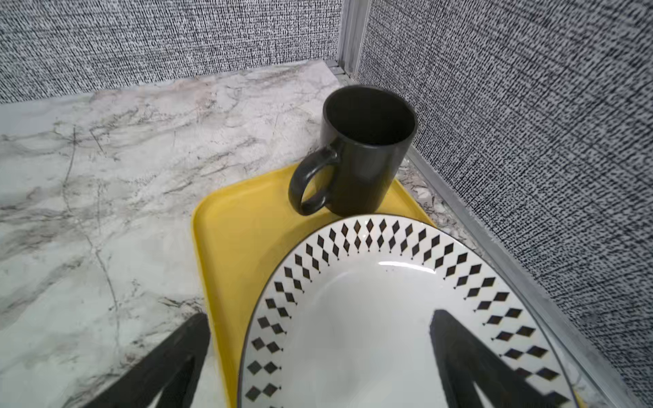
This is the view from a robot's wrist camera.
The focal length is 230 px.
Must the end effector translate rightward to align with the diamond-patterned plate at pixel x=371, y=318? Yes
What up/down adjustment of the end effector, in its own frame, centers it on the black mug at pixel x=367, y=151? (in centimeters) The up/down offset of the black mug at pixel x=367, y=151 from the tool axis, in the tool frame, is 3.9 cm up.
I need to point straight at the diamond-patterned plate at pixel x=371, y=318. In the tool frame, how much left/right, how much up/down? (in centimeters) The gripper should go 4.2 cm right and 7.6 cm down.
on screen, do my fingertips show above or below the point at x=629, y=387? In the image, the fingertips are above the point at x=629, y=387.
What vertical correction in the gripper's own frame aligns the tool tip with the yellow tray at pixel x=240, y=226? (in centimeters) For the arm to point straight at the yellow tray at pixel x=240, y=226, its up/down shift in gripper coordinates is 4.0 cm down.
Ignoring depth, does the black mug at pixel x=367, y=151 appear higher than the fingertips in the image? Yes.
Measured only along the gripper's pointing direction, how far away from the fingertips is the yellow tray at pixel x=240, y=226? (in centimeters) Around 13.3 cm forward.
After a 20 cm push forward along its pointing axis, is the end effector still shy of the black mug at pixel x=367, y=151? No
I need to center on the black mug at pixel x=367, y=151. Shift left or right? Should be right.
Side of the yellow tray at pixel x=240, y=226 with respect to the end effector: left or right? Hmm, left.
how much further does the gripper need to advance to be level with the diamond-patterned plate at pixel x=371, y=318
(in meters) Estimated 0.063 m.
